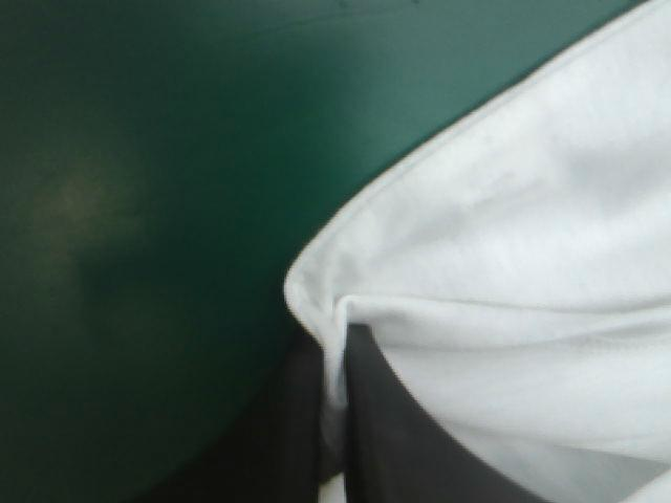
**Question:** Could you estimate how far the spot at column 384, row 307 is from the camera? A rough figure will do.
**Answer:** Somewhere near 11 centimeters.

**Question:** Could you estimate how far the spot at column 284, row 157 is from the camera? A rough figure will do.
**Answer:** Somewhere near 10 centimeters.

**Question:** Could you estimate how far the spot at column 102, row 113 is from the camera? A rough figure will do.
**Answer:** Somewhere near 10 centimeters.

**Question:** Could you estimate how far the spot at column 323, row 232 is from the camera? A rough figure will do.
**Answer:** Somewhere near 11 centimeters.

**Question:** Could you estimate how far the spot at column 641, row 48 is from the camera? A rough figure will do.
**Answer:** Somewhere near 11 centimeters.

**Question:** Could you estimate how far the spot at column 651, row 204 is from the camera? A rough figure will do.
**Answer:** Somewhere near 11 centimeters.

